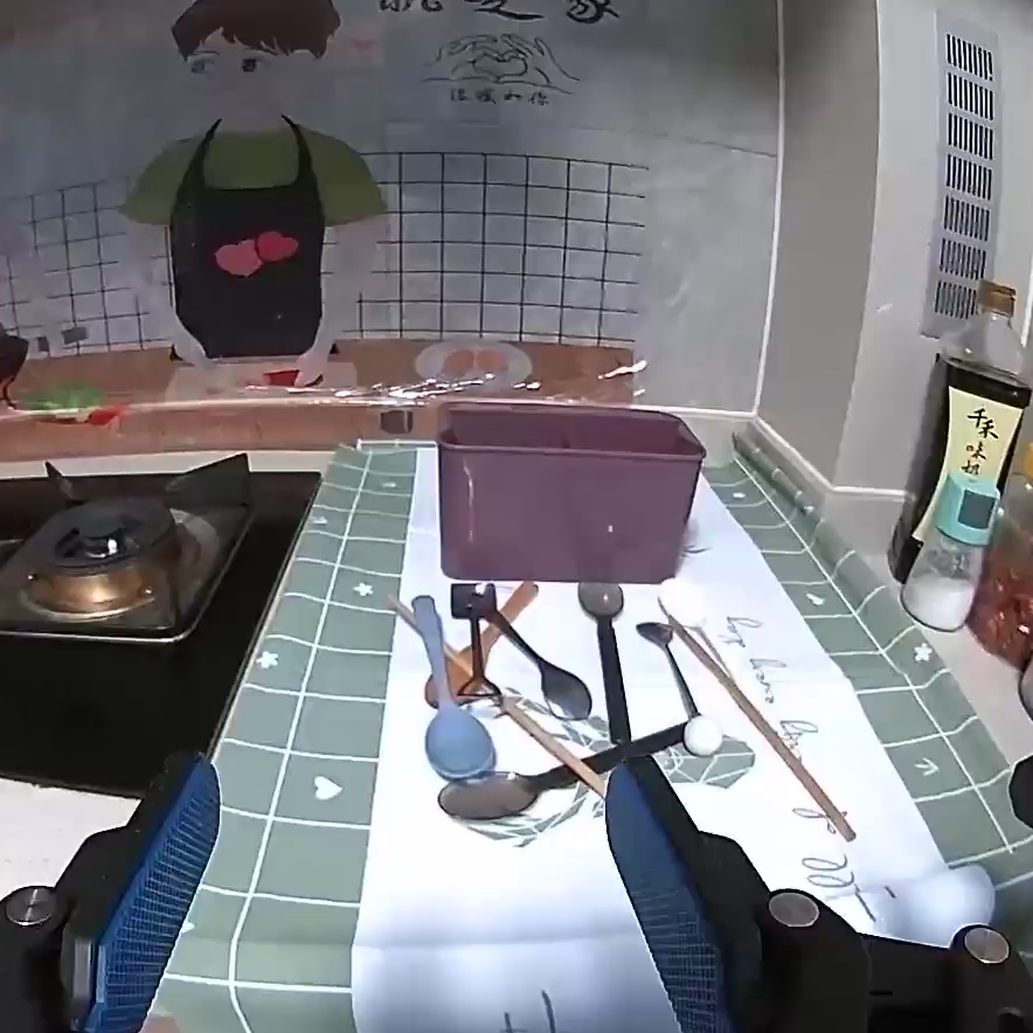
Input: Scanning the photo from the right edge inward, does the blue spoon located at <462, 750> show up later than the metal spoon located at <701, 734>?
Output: Yes.
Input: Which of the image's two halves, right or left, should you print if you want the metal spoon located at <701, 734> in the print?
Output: Right.
